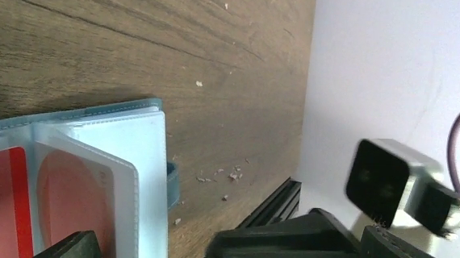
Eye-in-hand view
If the gripper moved a little to the left in this view, would it get closer to the reddish strip at (17, 154)?
[a] no
[b] yes
=> b
Suppose the planner flips the frame vertically. Which side, left or right, holds the reddish strip at (17, 154)?
[a] left
[b] right
=> a
